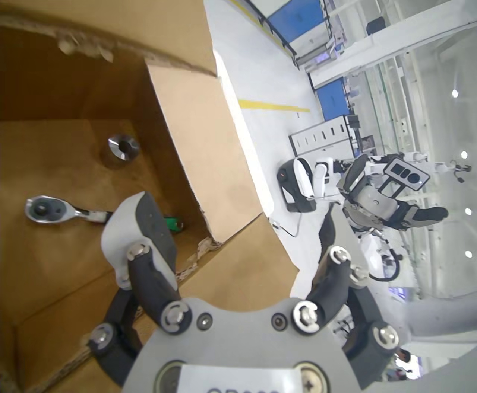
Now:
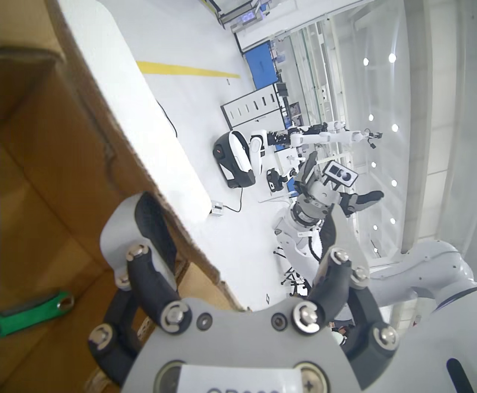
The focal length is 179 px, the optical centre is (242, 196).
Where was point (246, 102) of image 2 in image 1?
[314, 133]
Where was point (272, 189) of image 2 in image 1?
hidden
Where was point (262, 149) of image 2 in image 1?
[327, 176]
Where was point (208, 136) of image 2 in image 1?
[273, 162]
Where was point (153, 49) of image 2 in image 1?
[238, 89]
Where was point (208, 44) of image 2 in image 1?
[283, 83]
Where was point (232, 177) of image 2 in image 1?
[293, 201]
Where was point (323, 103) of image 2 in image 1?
[403, 137]
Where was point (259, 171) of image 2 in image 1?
[322, 197]
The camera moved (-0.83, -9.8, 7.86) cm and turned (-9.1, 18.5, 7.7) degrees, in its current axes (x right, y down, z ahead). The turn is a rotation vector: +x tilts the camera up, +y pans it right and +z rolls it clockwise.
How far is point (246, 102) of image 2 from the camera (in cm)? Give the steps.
Same point in image 1: (314, 133)
Lens distortion: small
With the camera's turn undone = (314, 133) rotated by (9.1, -18.5, -7.7) degrees = (245, 99)
Disparity in y = 99 - 102 = -3 px, too small to triangulate
Depth ≈ 272.2 cm
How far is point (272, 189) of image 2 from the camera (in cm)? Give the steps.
Same point in image 1: hidden, so can't triangulate
Depth ≈ 445.0 cm
